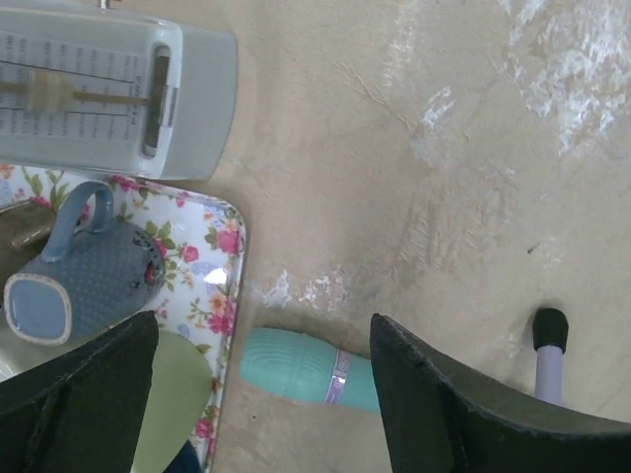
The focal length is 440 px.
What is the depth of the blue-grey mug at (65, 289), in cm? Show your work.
True size ≈ 9.9 cm
Endpoints: (20, 335), (131, 224)
Apparent size = √((131 − 20)² + (335 − 224)²) = 157 px
Distance from the camera = focal length × true size / apparent size = 440 × 9.9 / 157 = 27.7 cm
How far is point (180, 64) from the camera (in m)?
0.223
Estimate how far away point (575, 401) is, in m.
0.297
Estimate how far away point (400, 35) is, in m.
0.256
